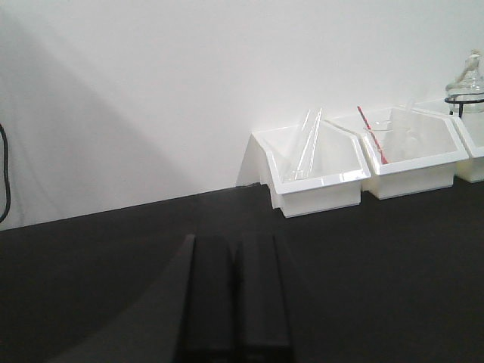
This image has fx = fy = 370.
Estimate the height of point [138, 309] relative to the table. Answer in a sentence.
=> Relative to the table, the height of point [138, 309] is 228 millimetres.
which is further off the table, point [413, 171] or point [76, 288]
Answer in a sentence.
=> The one that's higher is point [413, 171].
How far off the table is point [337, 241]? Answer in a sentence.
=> Relative to the table, the height of point [337, 241] is 0 millimetres.
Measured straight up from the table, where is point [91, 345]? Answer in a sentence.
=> Point [91, 345] is 231 millimetres above the table.
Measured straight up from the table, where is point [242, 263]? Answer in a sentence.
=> Relative to the table, the height of point [242, 263] is 223 millimetres.
